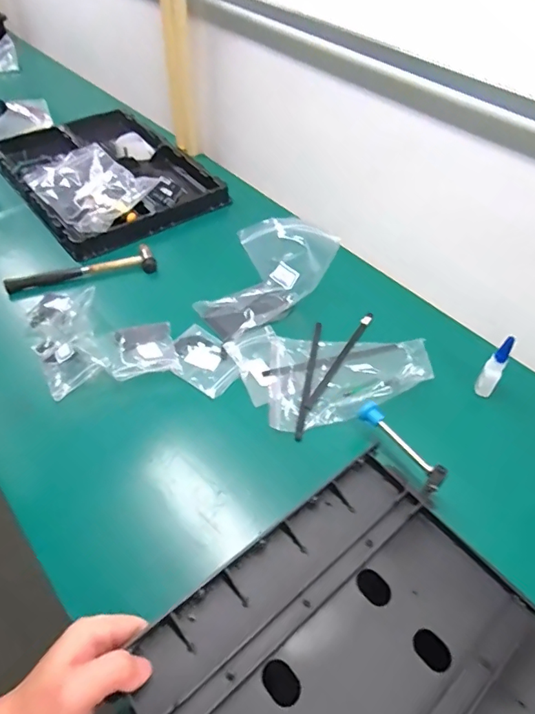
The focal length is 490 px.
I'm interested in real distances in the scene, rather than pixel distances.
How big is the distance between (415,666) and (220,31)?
106.4cm

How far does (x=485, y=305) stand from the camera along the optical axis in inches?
31.35

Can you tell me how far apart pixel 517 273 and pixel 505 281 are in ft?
0.067

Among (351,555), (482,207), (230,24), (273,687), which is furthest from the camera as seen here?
(230,24)

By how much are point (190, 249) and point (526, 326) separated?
65.9cm

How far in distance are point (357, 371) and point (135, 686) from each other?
1.623 ft

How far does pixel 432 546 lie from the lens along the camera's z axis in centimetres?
46.6

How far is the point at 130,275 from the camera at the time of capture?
88.7 cm

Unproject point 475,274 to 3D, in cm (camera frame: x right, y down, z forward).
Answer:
(33.6, -13.3, 79.1)

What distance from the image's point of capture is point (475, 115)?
686 mm

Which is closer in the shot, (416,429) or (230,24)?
(416,429)

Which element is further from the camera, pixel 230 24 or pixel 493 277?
pixel 230 24

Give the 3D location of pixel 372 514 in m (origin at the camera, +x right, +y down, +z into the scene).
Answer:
(0.105, 0.157, 0.486)

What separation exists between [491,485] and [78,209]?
0.916 meters

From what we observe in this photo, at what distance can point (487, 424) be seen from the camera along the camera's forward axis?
0.770 m

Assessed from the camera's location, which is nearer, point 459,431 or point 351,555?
point 351,555

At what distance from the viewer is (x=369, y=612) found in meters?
0.432

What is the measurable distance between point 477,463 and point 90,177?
0.915m

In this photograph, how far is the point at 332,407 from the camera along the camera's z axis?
0.687m

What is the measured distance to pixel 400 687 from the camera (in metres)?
0.398

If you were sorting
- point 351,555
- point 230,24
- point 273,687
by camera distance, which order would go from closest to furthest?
point 273,687 < point 351,555 < point 230,24

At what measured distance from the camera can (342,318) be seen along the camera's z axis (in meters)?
0.891

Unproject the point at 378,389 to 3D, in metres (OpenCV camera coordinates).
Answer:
(0.153, 0.045, 0.674)
